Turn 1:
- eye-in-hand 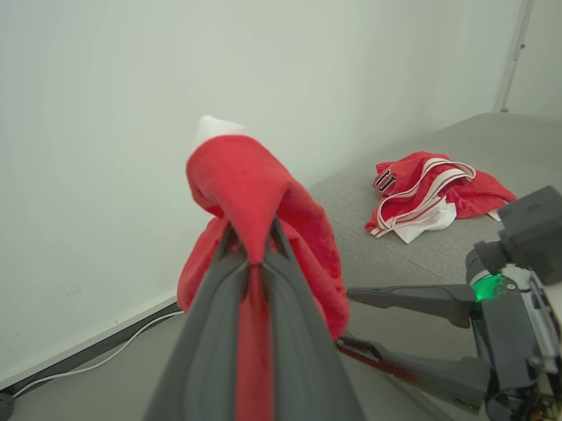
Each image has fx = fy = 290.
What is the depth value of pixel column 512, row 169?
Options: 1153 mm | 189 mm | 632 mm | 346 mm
632 mm
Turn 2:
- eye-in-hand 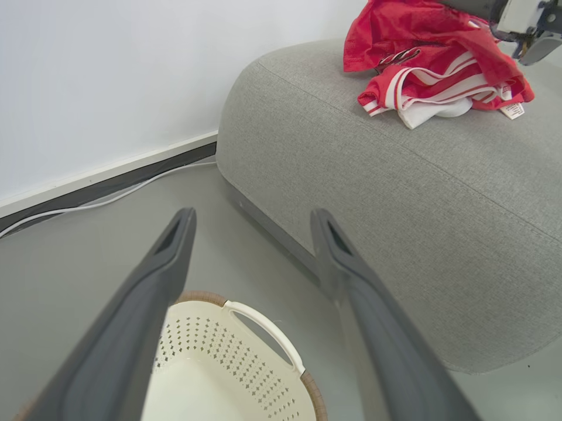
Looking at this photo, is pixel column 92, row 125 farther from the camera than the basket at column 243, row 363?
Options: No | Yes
Yes
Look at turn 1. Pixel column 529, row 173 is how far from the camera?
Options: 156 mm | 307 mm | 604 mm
604 mm
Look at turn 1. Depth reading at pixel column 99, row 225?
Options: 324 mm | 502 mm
502 mm
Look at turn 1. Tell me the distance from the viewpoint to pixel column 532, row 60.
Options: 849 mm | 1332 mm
1332 mm
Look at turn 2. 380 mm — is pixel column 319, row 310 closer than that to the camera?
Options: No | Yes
No
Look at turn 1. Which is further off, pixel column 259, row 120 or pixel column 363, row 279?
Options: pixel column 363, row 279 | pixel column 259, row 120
pixel column 259, row 120
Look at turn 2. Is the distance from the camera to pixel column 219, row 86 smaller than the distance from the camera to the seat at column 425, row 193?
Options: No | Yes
No
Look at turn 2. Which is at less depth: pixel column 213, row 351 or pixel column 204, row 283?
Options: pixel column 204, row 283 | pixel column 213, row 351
pixel column 213, row 351
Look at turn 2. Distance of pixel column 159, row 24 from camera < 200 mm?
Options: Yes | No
No
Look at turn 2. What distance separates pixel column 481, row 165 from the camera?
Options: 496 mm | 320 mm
320 mm
